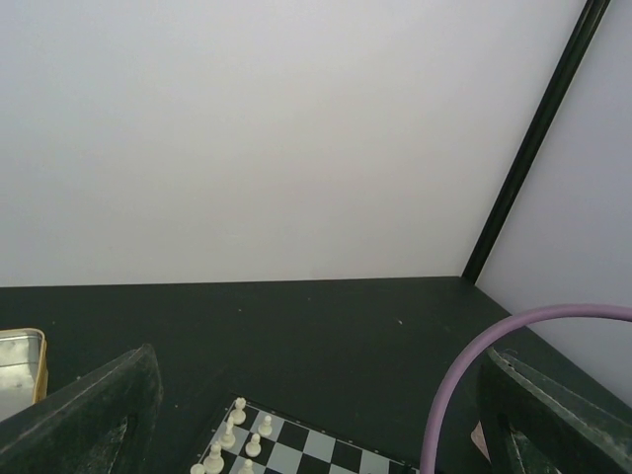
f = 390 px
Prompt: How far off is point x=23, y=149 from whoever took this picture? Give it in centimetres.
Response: 52

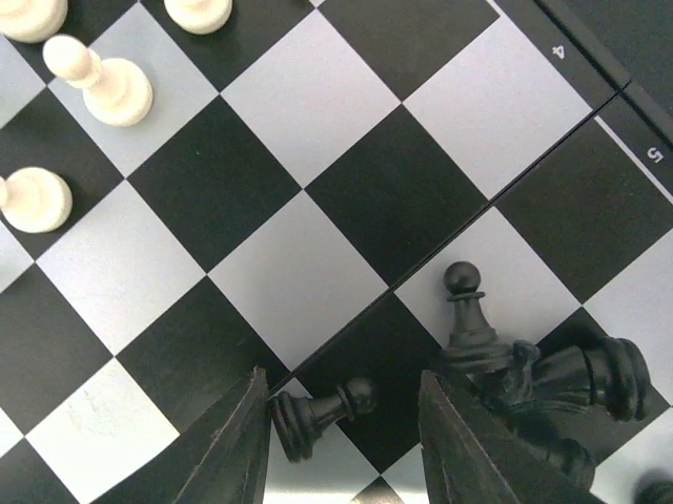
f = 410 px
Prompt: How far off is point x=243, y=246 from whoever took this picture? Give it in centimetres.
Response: 10

